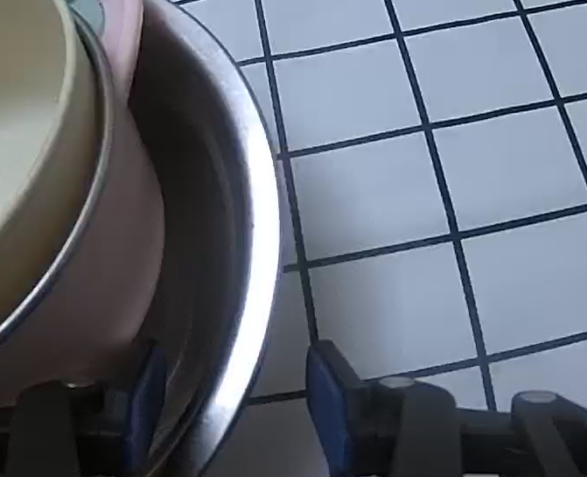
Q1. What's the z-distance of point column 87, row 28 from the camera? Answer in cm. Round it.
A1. Its depth is about 13 cm.

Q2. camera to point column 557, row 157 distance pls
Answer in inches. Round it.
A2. Somewhere near 8 in.

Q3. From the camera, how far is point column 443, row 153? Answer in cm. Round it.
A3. About 20 cm from the camera.

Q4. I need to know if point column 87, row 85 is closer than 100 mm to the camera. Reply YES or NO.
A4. NO.

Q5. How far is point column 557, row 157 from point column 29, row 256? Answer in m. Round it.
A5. About 0.16 m apart.

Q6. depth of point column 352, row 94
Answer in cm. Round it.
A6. That's 21 cm.

